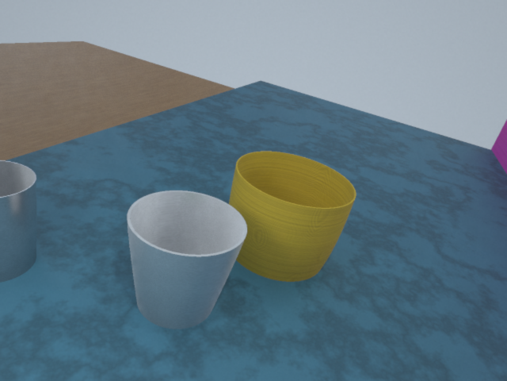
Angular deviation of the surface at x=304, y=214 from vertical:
0°
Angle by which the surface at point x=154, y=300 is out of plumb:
10°
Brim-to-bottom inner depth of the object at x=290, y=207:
12.9 centimeters
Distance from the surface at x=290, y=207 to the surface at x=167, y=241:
16.9 centimeters
